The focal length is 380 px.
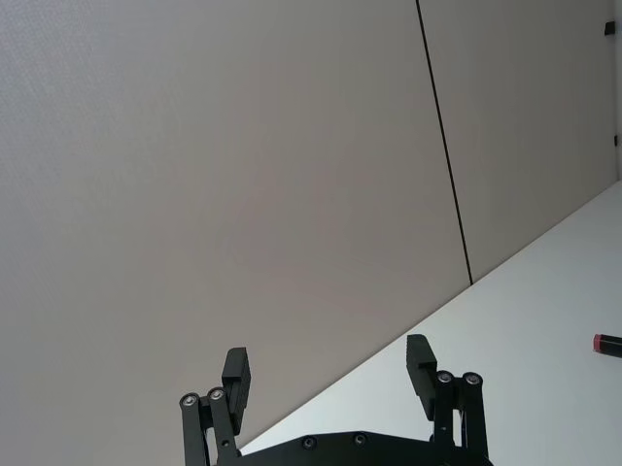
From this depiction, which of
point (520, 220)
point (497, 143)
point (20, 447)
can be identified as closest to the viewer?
point (20, 447)

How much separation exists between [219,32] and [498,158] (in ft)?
1.26

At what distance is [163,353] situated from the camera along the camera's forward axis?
0.31m

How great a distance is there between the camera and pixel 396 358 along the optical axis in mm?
410

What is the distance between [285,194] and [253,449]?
236 millimetres

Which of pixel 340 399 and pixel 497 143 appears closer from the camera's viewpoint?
pixel 340 399

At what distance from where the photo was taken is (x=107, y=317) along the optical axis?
0.946 ft

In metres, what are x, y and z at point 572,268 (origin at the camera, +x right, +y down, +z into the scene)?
(0.332, 0.053, 0.484)

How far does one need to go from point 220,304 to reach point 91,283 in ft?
0.33

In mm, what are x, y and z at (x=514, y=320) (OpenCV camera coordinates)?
(225, 104, 423)

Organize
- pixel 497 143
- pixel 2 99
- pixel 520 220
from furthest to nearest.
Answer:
pixel 520 220 → pixel 497 143 → pixel 2 99

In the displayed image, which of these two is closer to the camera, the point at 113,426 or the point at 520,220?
the point at 113,426

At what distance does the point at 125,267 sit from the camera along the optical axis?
0.29 m

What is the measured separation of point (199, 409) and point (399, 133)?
348 mm

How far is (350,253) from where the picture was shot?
399mm

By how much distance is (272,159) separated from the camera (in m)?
0.34

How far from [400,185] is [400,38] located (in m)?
0.16

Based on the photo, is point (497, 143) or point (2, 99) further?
point (497, 143)

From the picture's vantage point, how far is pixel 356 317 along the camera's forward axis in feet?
1.35

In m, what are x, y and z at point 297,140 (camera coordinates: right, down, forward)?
(-0.013, -0.080, 0.354)

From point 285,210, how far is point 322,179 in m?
0.05

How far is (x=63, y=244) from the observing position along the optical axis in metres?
0.27

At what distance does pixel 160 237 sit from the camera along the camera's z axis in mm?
302
